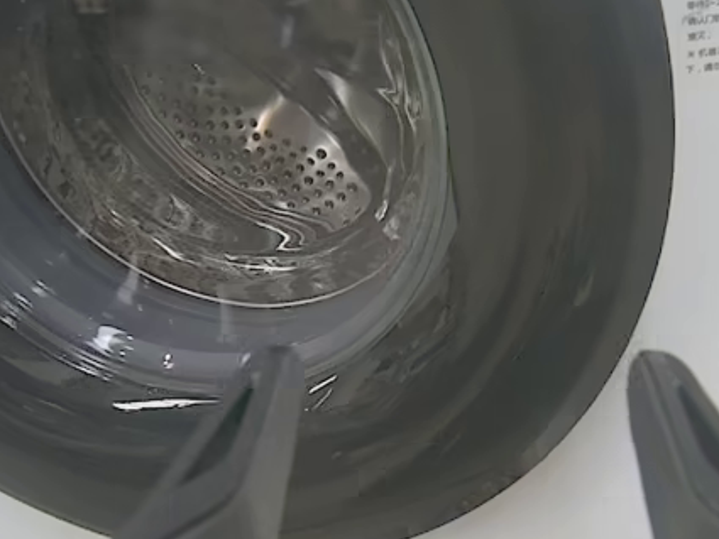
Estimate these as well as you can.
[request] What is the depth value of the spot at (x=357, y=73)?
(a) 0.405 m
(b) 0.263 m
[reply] (a) 0.405 m
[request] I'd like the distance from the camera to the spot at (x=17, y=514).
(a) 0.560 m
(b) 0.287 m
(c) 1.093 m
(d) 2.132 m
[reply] (a) 0.560 m
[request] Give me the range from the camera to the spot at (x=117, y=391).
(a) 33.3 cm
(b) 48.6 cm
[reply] (b) 48.6 cm
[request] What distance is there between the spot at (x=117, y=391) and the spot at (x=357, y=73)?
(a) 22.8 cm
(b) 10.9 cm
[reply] (a) 22.8 cm
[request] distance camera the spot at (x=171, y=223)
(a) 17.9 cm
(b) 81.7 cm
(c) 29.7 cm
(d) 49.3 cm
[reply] (d) 49.3 cm
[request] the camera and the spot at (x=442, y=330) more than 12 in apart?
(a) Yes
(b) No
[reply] (a) Yes
